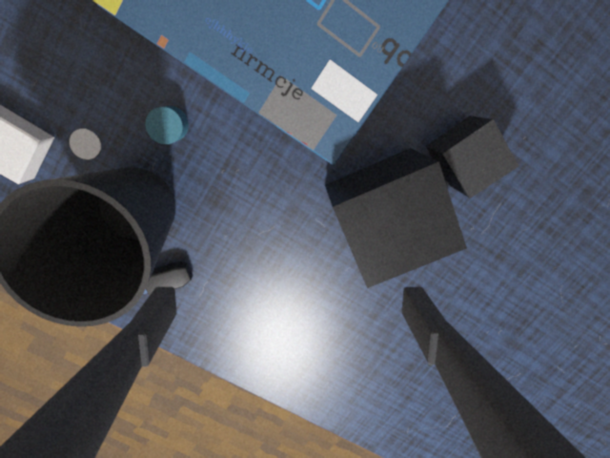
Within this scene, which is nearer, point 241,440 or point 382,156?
point 382,156

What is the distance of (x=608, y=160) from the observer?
29.2 cm

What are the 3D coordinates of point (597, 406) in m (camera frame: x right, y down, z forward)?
(0.252, 0.153, 0.362)

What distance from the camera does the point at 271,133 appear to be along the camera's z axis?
10.95 inches

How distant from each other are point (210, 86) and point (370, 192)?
12.4 cm

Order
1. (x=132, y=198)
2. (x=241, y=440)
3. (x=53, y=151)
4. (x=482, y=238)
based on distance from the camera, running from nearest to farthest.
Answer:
(x=132, y=198)
(x=53, y=151)
(x=482, y=238)
(x=241, y=440)

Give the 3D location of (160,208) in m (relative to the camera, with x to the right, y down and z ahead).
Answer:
(-0.084, -0.012, 0.245)

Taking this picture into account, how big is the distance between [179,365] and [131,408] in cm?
24.6

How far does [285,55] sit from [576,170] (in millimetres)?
216

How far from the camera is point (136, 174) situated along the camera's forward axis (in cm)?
25.7

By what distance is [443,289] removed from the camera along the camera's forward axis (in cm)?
32.0

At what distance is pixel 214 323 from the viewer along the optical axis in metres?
0.323

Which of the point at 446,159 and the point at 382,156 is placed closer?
the point at 446,159

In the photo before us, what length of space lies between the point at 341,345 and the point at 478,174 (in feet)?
0.547

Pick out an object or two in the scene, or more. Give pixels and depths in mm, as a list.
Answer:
- cap (167, 124): 258 mm
- cube (473, 155): 253 mm
- coin (85, 143): 274 mm
- block (396, 216): 240 mm
- cup (84, 243): 263 mm
- plug (170, 276): 293 mm

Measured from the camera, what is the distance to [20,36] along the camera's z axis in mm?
255

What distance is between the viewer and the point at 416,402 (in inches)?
13.91

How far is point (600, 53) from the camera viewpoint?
269mm
